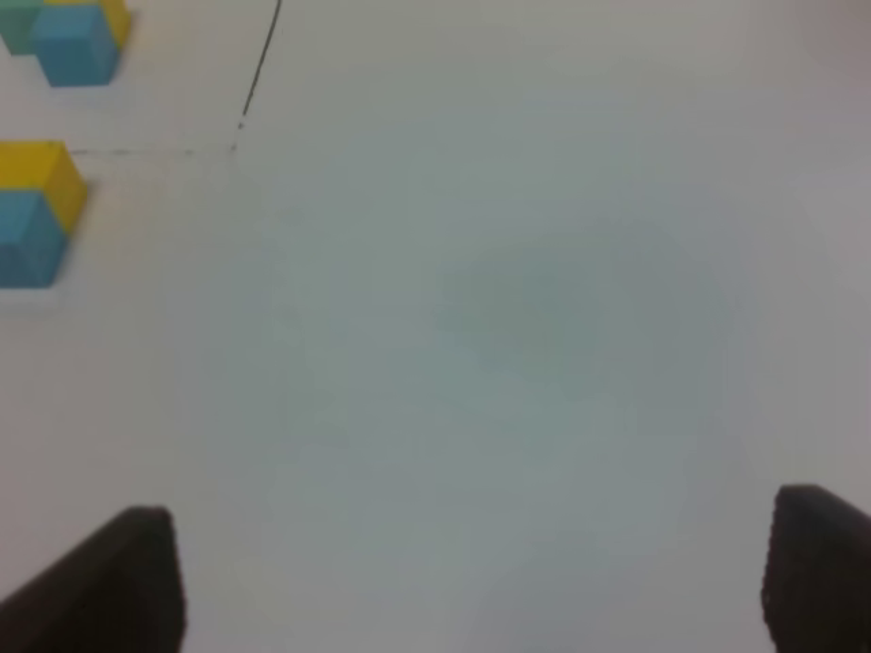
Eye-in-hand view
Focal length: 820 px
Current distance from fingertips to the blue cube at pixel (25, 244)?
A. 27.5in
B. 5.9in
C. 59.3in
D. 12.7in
D.
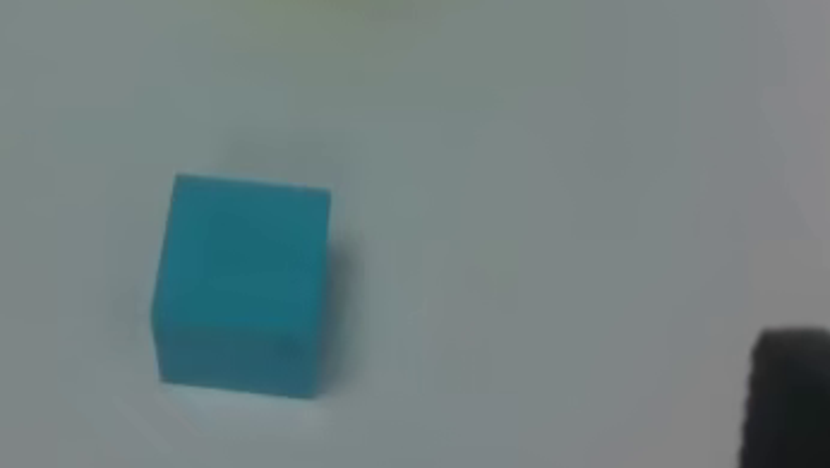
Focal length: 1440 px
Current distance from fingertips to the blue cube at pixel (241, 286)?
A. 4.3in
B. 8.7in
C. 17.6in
B.
